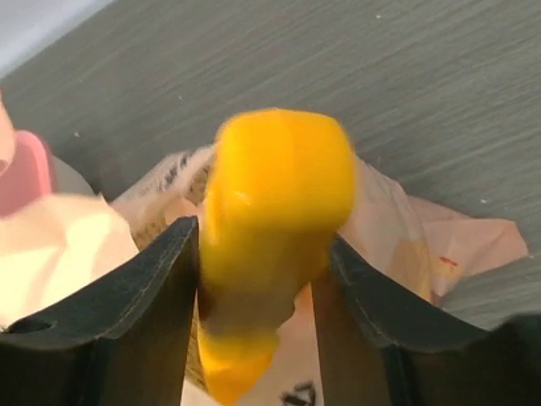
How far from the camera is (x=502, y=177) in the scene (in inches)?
12.71

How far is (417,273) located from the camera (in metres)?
0.298

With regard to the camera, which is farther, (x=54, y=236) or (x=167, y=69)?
(x=167, y=69)

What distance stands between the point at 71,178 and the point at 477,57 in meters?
0.357

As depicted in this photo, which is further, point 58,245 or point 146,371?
point 58,245

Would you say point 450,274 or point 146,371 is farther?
point 450,274

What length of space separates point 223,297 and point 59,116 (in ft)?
1.736

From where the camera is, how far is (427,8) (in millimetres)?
372

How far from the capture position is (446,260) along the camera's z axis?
0.312 meters

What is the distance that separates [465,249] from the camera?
0.312 metres

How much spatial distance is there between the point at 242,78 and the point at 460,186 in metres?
0.212

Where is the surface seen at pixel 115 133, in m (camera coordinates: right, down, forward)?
(-0.160, -0.071, 0.525)

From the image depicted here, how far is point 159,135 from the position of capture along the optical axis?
0.490m

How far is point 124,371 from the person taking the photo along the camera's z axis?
70mm

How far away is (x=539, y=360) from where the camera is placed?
1.36 inches

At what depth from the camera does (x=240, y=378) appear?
0.527ft

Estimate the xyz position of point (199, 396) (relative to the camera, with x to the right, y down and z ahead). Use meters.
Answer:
(-0.023, 0.062, 0.171)

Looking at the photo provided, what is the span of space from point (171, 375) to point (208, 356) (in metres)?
0.049

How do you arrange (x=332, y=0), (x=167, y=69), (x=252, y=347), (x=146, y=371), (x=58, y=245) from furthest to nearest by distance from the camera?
(x=167, y=69)
(x=332, y=0)
(x=58, y=245)
(x=252, y=347)
(x=146, y=371)

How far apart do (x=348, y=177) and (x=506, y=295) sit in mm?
256

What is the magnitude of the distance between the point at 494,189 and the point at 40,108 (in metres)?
0.515

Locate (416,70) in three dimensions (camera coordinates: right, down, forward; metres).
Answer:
(0.105, -0.095, 0.366)

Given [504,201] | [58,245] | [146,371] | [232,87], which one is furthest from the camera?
[232,87]
